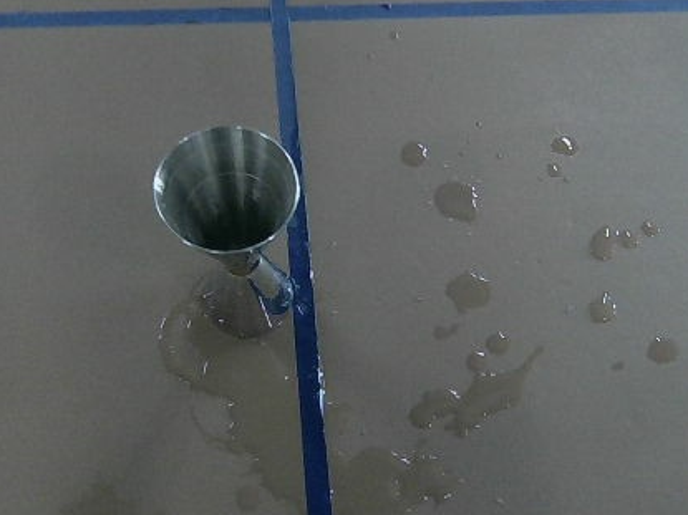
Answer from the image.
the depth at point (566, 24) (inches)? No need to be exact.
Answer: 17 inches.
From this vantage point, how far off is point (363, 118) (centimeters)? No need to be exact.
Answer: 41 centimeters.
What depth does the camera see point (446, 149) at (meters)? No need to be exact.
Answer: 0.40 meters.
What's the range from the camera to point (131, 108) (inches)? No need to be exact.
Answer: 16 inches.
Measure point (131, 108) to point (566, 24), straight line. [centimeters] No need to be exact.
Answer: 25 centimeters.
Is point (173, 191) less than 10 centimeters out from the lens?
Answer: No.
